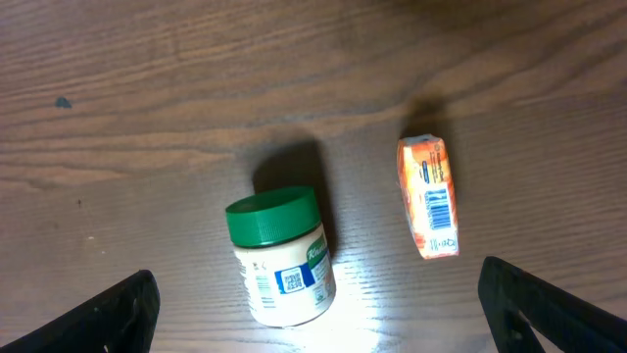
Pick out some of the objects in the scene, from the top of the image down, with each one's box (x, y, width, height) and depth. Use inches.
1. small orange box: [397, 134, 62, 125]; 7.5 in
2. white bottle with green lid: [226, 186, 110, 141]; 8.0 in

